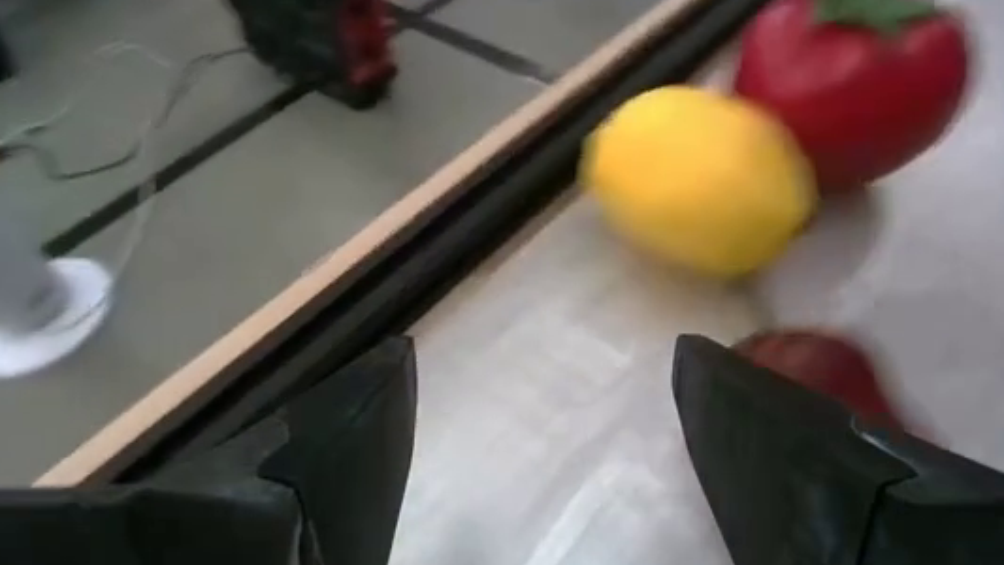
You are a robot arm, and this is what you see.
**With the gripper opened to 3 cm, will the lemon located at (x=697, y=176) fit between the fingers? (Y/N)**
N

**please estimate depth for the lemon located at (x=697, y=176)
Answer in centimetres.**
~16.9 cm

